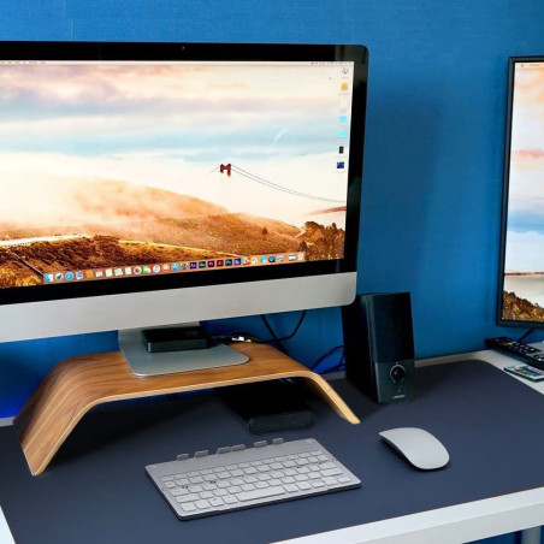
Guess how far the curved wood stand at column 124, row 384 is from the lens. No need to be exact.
1.81 meters
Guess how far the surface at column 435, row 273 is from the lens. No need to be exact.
2.28 meters
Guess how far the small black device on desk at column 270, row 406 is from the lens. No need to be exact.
1.91 meters
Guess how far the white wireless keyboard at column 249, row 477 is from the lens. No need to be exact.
1.71 meters
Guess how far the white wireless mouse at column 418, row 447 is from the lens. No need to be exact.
1.78 meters
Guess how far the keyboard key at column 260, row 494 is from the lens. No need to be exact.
1.67 meters
